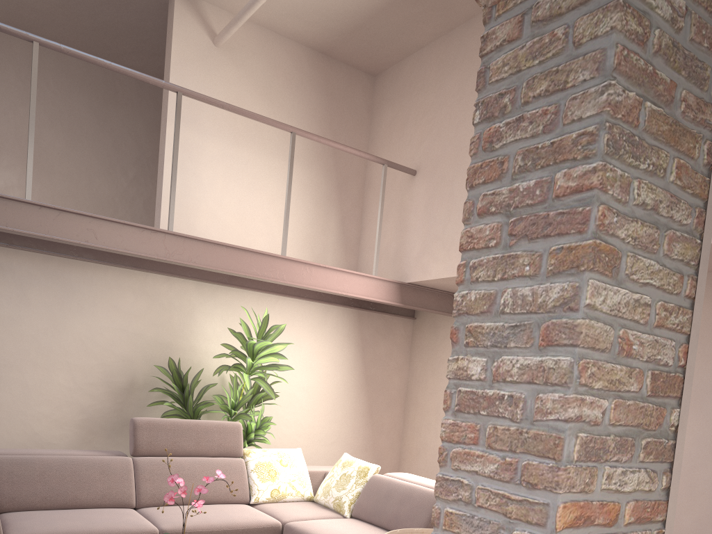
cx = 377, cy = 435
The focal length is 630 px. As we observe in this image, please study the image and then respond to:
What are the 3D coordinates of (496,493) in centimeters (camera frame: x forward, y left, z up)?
(146, -27, -13)

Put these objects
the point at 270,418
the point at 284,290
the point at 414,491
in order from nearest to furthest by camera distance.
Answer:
the point at 414,491 → the point at 270,418 → the point at 284,290

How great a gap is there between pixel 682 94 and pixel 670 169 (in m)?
0.16

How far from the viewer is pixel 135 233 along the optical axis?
4.23 metres

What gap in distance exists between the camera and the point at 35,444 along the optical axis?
467 cm

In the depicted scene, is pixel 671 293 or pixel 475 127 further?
pixel 475 127

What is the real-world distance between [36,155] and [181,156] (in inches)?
75.8

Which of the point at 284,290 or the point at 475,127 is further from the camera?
the point at 284,290

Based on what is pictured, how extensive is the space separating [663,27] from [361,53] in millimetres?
5078

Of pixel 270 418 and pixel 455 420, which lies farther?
pixel 270 418

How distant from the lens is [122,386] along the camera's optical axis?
4975 mm

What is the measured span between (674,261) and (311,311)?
465 cm

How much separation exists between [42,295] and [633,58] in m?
4.44

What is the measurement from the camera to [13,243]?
4.43 m

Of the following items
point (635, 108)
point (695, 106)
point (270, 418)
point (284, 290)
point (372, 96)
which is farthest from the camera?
point (372, 96)

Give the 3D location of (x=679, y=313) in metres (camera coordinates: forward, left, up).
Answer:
(1.48, -0.71, 0.29)

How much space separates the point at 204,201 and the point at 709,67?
15.0 feet

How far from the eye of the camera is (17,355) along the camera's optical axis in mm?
4536

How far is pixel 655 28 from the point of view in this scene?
51.8 inches

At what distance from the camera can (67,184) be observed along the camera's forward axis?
244 inches

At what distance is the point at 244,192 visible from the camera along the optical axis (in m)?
5.46

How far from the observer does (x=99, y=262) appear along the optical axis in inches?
186

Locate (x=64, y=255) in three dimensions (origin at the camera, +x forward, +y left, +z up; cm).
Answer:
(459, 228, 131)
